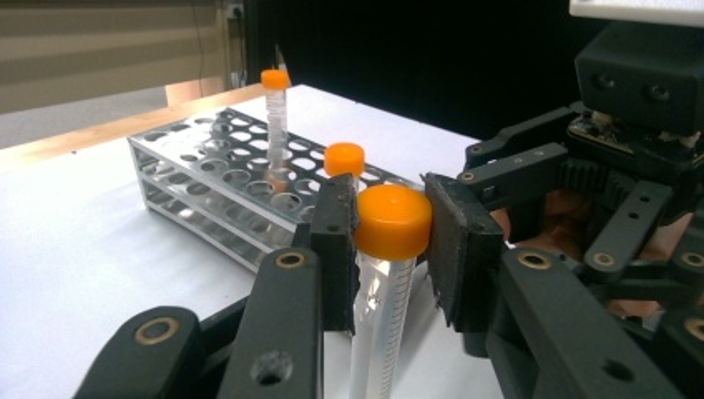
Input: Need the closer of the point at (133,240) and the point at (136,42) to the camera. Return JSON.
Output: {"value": "point at (133,240)"}
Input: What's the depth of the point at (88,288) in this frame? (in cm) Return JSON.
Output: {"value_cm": 25.1}
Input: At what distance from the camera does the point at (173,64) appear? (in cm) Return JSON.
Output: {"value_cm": 155.4}
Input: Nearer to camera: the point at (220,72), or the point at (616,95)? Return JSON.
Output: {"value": "point at (616,95)"}
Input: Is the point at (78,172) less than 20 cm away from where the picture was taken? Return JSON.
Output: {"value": false}
